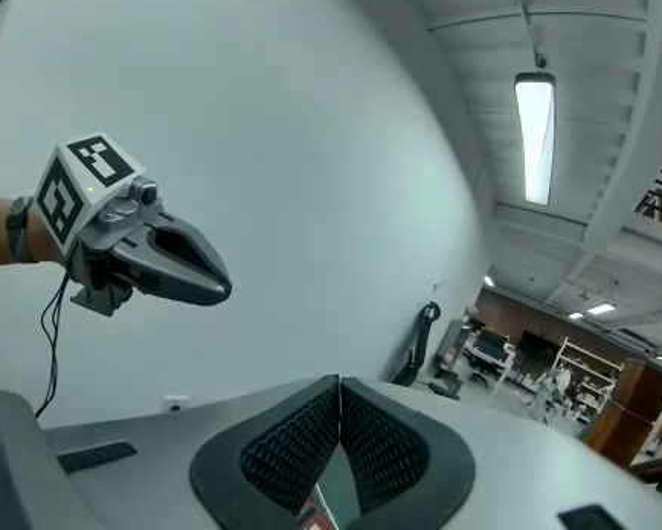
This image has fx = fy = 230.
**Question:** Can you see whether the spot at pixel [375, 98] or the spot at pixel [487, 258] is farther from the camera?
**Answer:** The spot at pixel [487, 258]

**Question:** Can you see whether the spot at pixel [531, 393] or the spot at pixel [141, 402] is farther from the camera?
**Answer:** The spot at pixel [531, 393]

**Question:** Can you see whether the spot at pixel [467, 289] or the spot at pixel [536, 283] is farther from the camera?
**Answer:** The spot at pixel [536, 283]

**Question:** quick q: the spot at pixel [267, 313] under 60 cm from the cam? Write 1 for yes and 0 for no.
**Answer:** 0

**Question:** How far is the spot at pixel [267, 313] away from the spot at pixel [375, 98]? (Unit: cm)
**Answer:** About 102 cm

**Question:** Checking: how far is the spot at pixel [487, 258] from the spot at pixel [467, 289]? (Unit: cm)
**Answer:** About 68 cm

